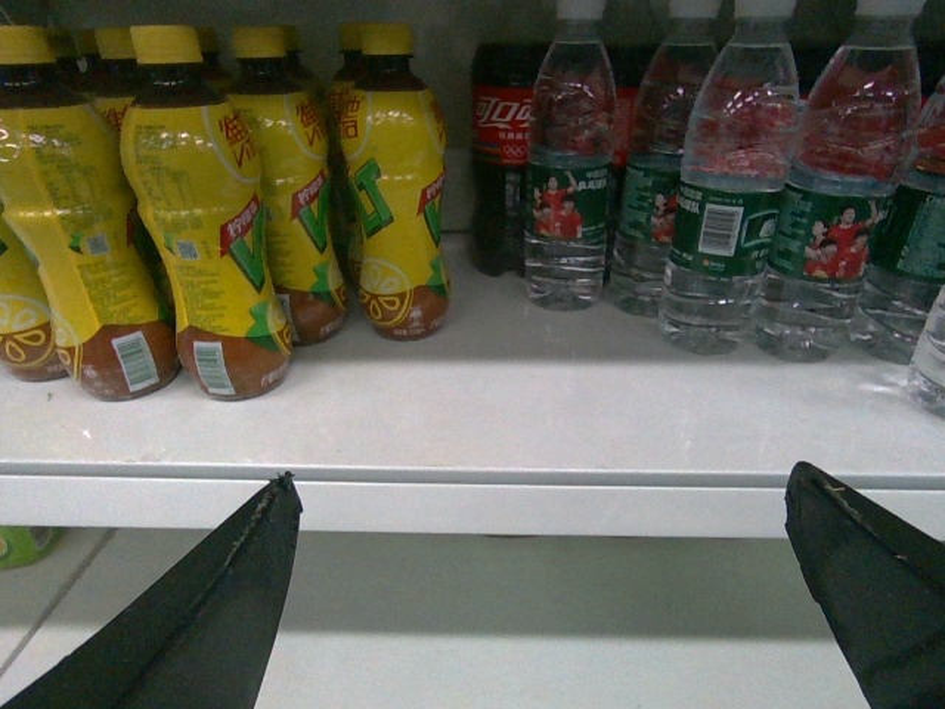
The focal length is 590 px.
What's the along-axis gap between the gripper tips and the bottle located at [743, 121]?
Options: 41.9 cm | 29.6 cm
29.6 cm
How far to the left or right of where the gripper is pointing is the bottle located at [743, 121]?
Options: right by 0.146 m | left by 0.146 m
right by 0.146 m
